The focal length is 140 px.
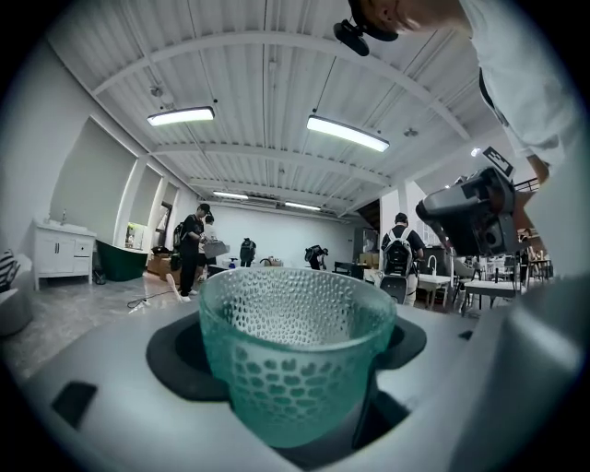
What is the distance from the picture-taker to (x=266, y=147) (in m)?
2.439

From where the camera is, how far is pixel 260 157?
249.5 cm

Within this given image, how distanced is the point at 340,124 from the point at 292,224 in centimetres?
378.3

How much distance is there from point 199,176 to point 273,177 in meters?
2.412

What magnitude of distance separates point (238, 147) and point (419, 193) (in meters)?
5.149

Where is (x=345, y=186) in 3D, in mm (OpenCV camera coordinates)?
(1414, -1291, 3660)

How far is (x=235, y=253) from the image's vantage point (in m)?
4.794

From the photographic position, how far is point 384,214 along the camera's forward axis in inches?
128.69

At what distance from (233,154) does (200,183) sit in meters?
2.308

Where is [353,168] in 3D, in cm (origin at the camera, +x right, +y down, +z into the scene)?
(126.4, -138.9, 270.3)

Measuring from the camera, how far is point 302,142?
88.29 inches

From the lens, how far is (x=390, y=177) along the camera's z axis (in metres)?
2.784

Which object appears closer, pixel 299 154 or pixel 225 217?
pixel 299 154

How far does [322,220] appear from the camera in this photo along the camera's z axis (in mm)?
5136

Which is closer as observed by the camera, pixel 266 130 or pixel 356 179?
pixel 266 130

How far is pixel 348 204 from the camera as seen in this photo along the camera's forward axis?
4556mm

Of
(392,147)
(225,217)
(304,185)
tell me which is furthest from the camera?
(225,217)
